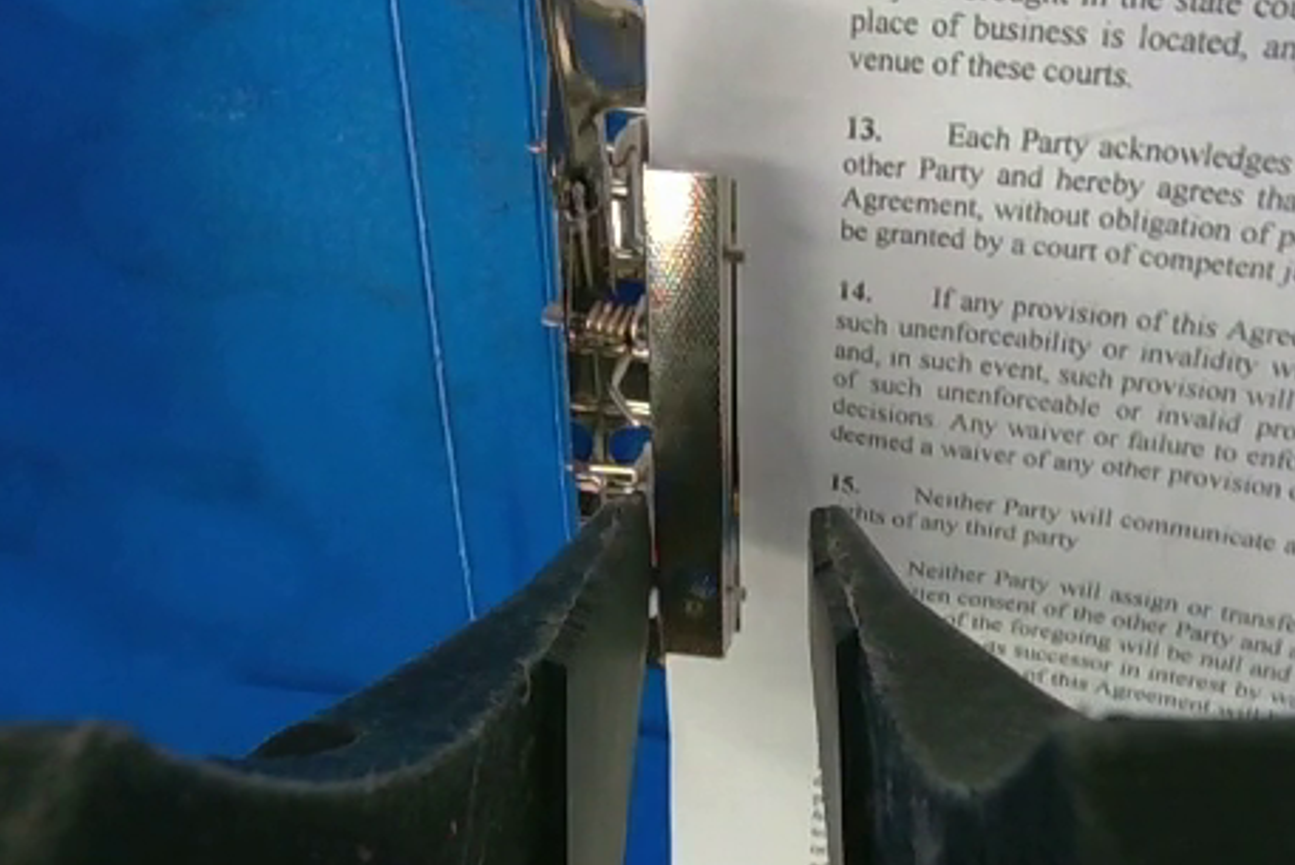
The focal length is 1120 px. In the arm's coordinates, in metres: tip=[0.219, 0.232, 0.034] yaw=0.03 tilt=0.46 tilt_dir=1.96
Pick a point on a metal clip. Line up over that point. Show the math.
Metal clip: at (644, 310)
Where the gripper would land: (731, 524)
Error right in the image: about -0.013 m
Error up in the image: about 0.026 m
Image right, in the arm's axes = (cos(yaw), sin(yaw)) = (cos(0.03), sin(0.03)) = (1.000, 0.030)
Image up, in the arm's axes = (-sin(yaw), cos(yaw)) = (-0.030, 1.000)
Move = error right * image right + error up * image up = -0.013 * (1.000, 0.030) + 0.026 * (-0.030, 1.000) = (-0.014, 0.026) m
Goal = tip + move = (0.219, 0.232) + (-0.014, 0.026) = (0.205, 0.258) m
Distance to move = sqrt((-0.014)^2 + 0.026^2) = 0.030 m
Lined up before the move (within 0.02 m)? 0.030 >= 0.02, so no
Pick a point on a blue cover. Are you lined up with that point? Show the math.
Blue cover: at (211, 435)
Where the gripper would land: (731, 524)
Error right in the image: about -0.092 m
Error up in the image: about -0.003 m
Image right, in the arm's axes = (cos(yaw), sin(yaw)) = (cos(0.03), sin(0.03)) = (1.000, 0.030)
Image up, in the arm's axes = (-sin(yaw), cos(yaw)) = (-0.030, 1.000)
Move = error right * image right + error up * image up = -0.092 * (1.000, 0.030) + (-0.003) * (-0.030, 1.000) = (-0.092, -0.006) m
Goal = tip + move = (0.219, 0.232) + (-0.092, -0.006) = (0.127, 0.226) m
Distance to move = sqrt((-0.092)^2 + (-0.006)^2) = 0.092 m
Lined up (within 0.02 m)? 0.092 >= 0.02, so no
